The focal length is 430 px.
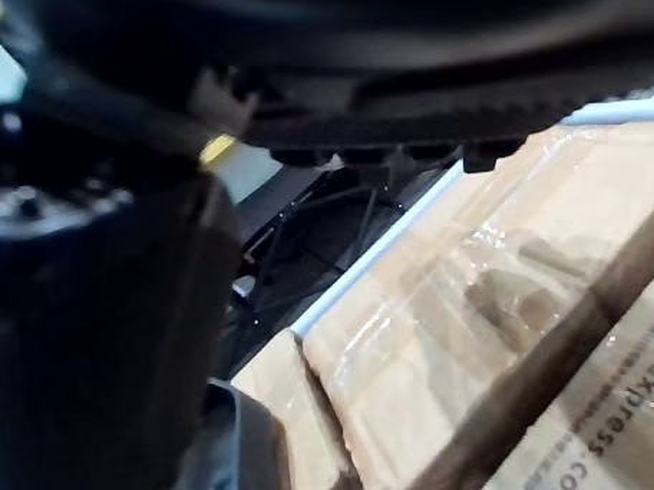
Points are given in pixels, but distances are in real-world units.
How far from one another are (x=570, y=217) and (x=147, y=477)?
0.749 ft

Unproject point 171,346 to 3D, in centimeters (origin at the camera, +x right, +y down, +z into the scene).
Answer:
(-2.1, 1.4, 6.0)

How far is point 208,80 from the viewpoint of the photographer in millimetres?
52

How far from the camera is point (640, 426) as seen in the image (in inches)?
5.70

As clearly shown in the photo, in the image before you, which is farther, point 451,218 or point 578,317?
point 451,218

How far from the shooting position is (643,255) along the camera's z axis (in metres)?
0.188

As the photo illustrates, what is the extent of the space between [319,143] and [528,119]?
0.031m

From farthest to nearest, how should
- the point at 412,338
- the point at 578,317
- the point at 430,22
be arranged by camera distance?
the point at 412,338 > the point at 578,317 > the point at 430,22

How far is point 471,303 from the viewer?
22.9 centimetres

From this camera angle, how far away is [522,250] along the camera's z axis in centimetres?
23.2

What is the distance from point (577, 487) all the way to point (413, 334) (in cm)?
11.0

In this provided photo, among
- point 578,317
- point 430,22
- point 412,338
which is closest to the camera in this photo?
point 430,22

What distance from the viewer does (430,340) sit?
9.13 inches

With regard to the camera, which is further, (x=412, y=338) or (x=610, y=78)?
(x=412, y=338)

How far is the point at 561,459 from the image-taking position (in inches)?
6.06

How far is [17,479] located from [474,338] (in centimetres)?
19.3

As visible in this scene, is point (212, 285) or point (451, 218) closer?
point (212, 285)

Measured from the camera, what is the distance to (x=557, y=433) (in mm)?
160

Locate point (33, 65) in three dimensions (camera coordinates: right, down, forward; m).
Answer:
(-0.034, -0.021, 0.052)

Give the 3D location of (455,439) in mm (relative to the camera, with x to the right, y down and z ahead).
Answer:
(55, 83, 184)

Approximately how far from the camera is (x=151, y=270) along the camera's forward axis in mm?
55

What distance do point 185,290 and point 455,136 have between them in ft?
0.150

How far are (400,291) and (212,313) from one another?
8.95 inches
